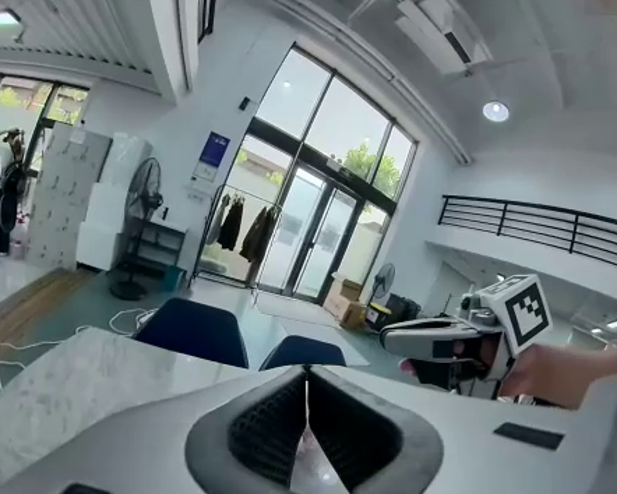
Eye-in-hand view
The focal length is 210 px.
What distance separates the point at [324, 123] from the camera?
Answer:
The point at [324, 123] sits about 158.5 inches away.
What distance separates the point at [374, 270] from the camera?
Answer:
The point at [374, 270] sits about 198.7 inches away.
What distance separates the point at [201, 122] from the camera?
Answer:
The point at [201, 122] sits about 112.5 inches away.
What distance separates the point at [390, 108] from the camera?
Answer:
The point at [390, 108] sits about 173.2 inches away.
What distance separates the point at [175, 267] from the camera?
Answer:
The point at [175, 267] sits about 101.8 inches away.
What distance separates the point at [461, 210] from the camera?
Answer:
The point at [461, 210] sits about 199.2 inches away.
